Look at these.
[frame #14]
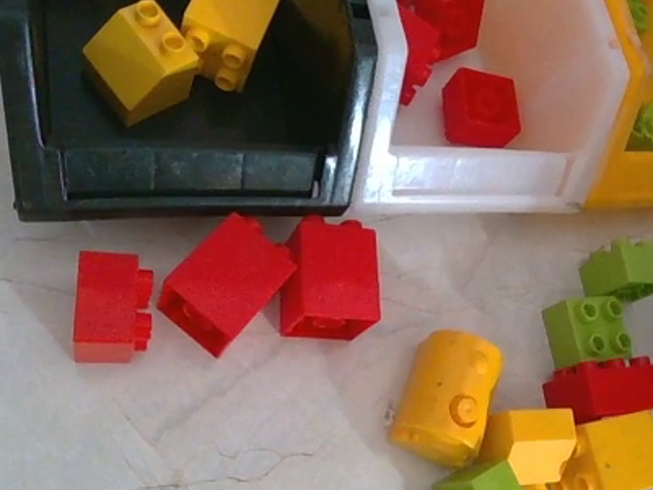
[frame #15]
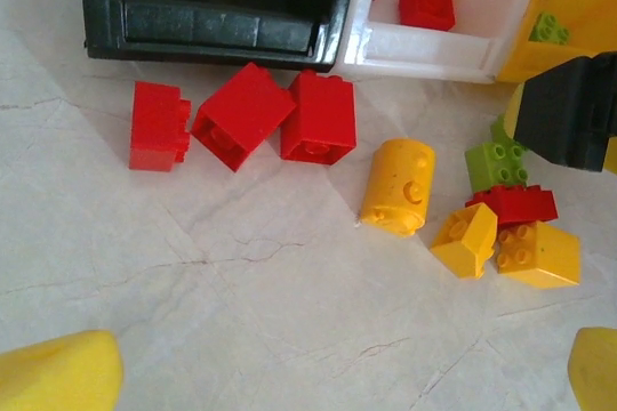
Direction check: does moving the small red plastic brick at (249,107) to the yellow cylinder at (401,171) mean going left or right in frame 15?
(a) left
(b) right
b
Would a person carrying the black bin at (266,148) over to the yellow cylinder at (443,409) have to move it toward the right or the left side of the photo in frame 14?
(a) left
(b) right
b
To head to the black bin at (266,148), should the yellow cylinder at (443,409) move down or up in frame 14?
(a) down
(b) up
b
